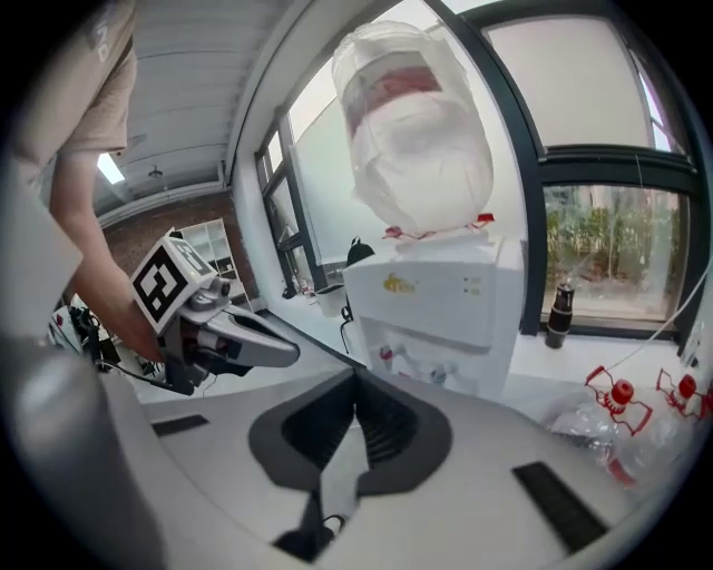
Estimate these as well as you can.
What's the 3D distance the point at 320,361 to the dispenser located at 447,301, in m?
Around 1.47 m
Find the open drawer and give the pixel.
The camera can't see the open drawer from here.
